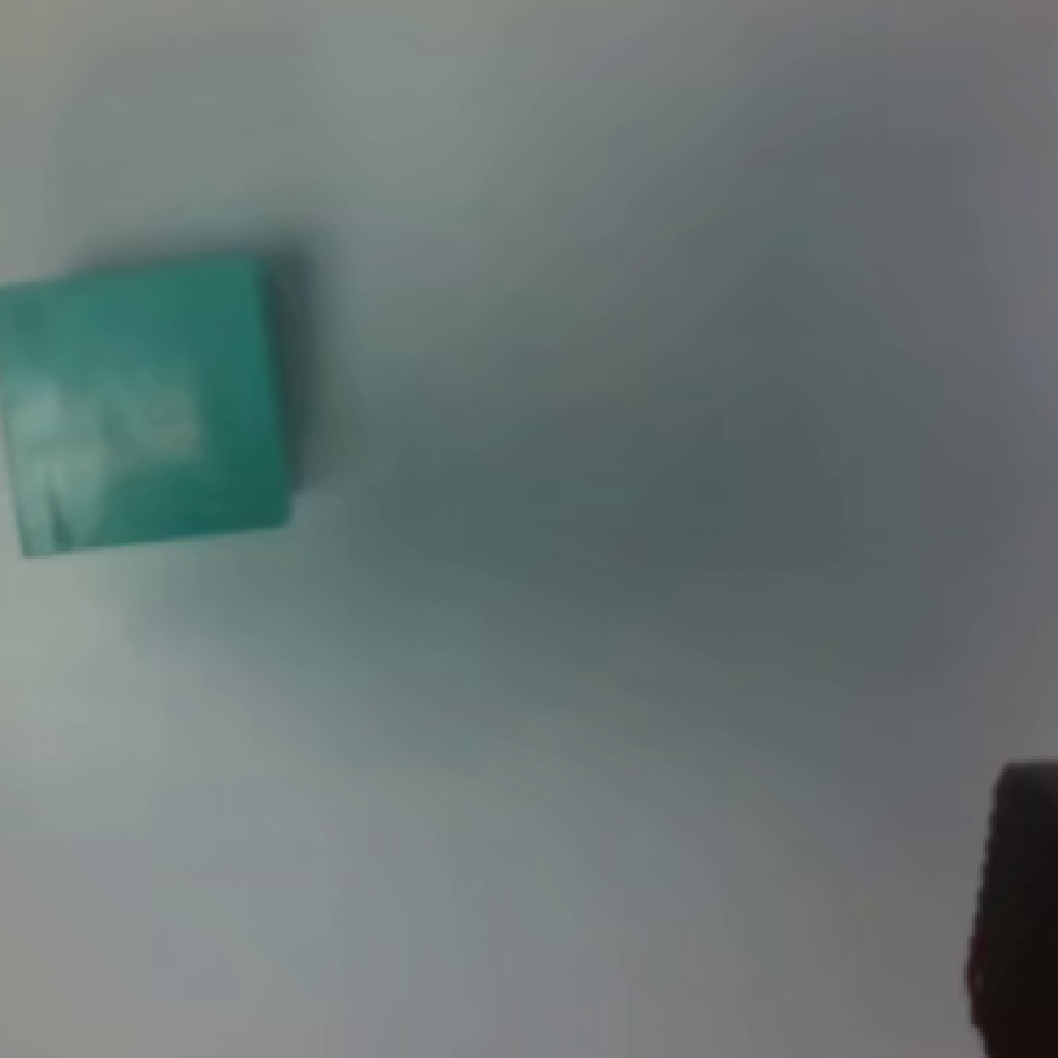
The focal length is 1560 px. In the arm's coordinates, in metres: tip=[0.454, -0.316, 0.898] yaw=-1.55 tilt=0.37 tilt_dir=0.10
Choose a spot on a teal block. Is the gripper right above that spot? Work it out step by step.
Teal block: at (144, 406)
Going straight down, the gripper lands at: (363, 638)
Offset right in the picture ≈ -0.031 m
Offset up in the picture ≈ 0.038 m
Picture right, in the arm's axes = (cos(yaw), sin(yaw)) = (cos(-1.55), sin(-1.55)) = (0.021, -1.000)
Picture up, in the arm's axes = (-sin(yaw), cos(yaw)) = (1.000, 0.021)
Move = offset right × picture right + offset up × picture up = -0.031 × (0.021, -1.000) + 0.038 × (1.000, 0.021) = (0.037, 0.032) m
Target = tip + move = (0.454, -0.316) + (0.037, 0.032) = (0.491, -0.284) m
Distance to move = √(0.037² + 0.032²) = 0.049 m
Lined up (within 0.02 m)? 0.049 ≥ 0.02, so no
